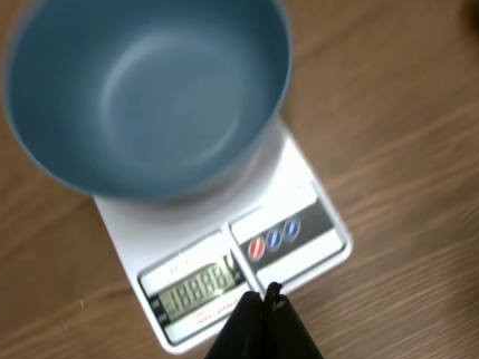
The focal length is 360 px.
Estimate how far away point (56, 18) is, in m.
0.230
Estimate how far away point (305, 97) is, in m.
0.308
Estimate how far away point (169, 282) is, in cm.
25.5
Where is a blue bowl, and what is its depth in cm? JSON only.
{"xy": [150, 64], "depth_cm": 27.5}
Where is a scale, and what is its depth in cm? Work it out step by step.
Location: (259, 233)
Endpoints: (130, 279), (320, 184)
Apparent size = sqrt((320 - 130)^2 + (279 - 184)^2) = 212 px
Physical size ≈ 15.1 cm
Distance = focal length * physical size / apparent size = 360 * 15.1 / 212 = 25.6 cm
